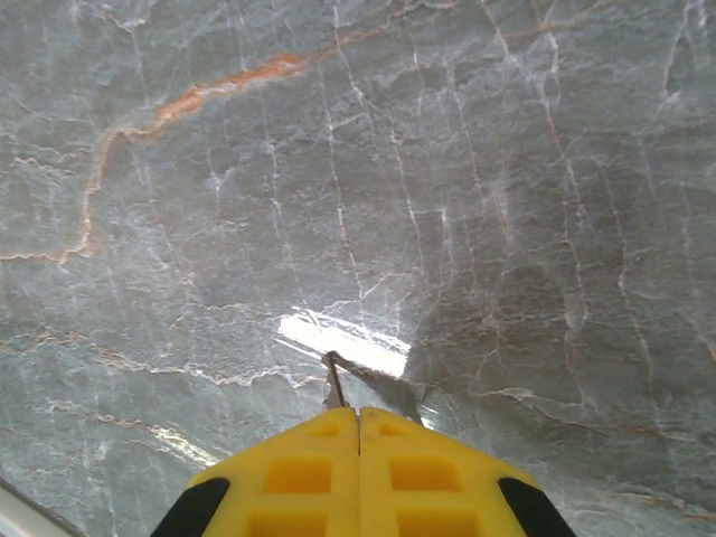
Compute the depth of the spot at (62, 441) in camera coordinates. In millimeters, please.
180 mm
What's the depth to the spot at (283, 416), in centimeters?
13.0 cm
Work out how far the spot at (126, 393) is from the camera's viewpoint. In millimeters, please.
158 mm
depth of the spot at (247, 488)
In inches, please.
2.4 in
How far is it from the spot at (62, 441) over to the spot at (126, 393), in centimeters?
5.2 cm
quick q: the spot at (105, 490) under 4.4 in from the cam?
nope
